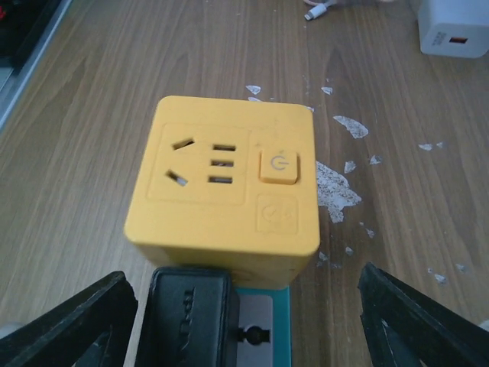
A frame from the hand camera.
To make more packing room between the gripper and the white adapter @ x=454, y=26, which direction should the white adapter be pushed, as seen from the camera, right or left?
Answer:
right
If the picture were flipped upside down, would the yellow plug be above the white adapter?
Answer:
yes
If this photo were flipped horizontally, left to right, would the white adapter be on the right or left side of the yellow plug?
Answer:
left
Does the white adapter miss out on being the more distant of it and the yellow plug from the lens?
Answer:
no
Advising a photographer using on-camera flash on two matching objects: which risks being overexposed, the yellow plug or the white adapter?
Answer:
the yellow plug
